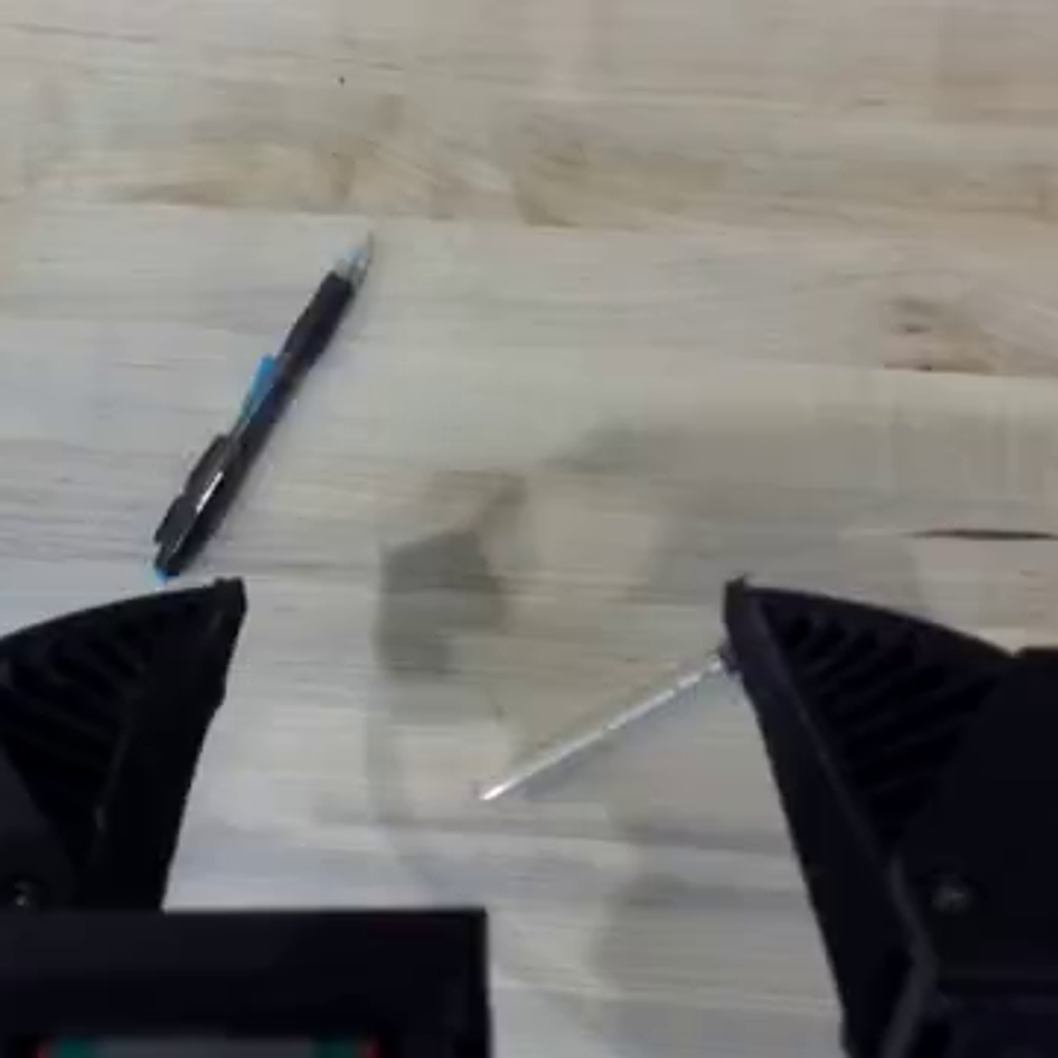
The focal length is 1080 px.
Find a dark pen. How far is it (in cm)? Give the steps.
Location: (230, 456)
Edge pixels: (159, 570), (359, 245)
Size in the image = √((359 − 159)² + (570 − 245)²) = 382 px
True size ≈ 14.1 cm
Distance from the camera = focal length × true size ÷ size in the image = 1080 × 14.1 ÷ 382 = 39.9 cm
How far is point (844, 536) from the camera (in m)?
0.392
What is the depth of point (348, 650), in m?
0.401
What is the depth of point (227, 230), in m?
0.404
